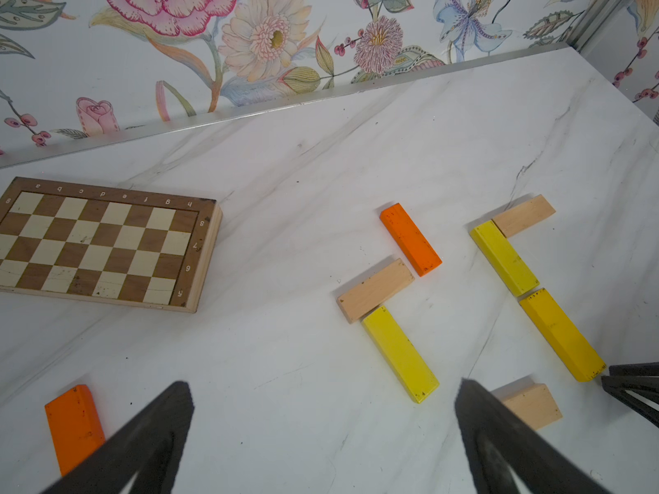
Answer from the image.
depth of the chequered board at pixel (91, 243) 0.293 metres
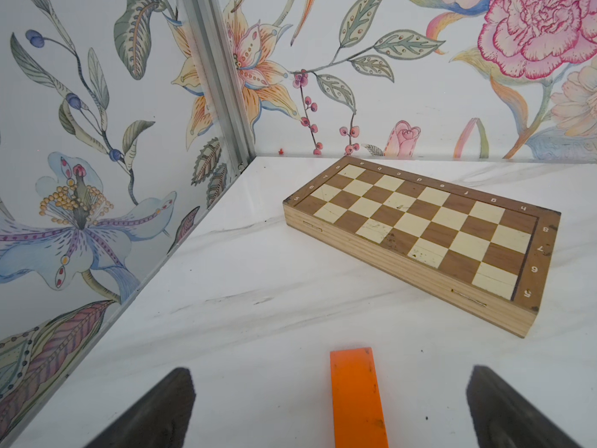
depth of the chequered board at pixel (419, 230) 0.247 metres
